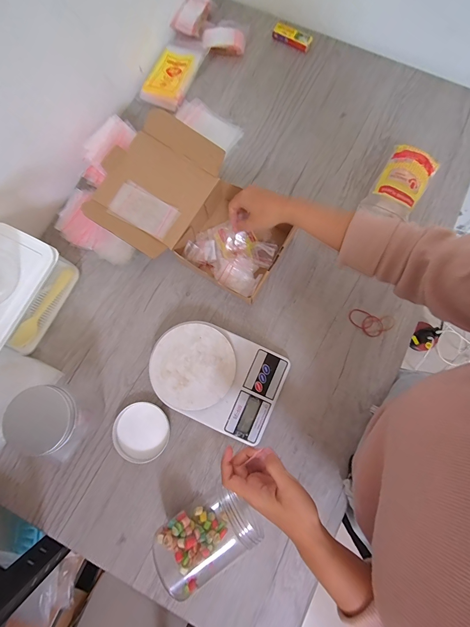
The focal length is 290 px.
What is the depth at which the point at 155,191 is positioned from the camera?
1.642 ft

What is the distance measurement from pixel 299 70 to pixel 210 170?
341 mm

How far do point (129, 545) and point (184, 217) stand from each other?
0.534 m

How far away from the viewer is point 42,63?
48.7cm

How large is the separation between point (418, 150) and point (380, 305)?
11.15 inches

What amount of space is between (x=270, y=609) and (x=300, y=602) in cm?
4.6

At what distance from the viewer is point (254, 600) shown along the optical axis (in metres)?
0.433

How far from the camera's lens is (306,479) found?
458 millimetres

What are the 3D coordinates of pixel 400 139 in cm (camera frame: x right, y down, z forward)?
(33.6, -35.3, 58.9)

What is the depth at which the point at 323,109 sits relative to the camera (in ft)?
1.967

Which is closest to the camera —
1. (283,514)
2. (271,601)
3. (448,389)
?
(448,389)

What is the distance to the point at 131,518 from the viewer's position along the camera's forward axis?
457mm

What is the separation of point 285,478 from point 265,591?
0.272 metres

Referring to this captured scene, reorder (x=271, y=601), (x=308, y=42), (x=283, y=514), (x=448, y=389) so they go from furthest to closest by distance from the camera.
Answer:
(x=308, y=42) → (x=271, y=601) → (x=283, y=514) → (x=448, y=389)

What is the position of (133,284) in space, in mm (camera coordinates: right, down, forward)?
(-188, -53, 539)

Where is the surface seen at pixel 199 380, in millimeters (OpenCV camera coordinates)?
(-56, 107, 461)

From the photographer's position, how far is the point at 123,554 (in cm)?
45.0

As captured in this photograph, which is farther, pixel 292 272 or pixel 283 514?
pixel 292 272

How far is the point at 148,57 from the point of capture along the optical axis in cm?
62.9

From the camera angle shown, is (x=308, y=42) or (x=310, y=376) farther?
(x=308, y=42)

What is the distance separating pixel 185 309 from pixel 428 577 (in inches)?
17.14

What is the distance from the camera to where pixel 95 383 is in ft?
1.630

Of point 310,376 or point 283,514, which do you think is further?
point 310,376
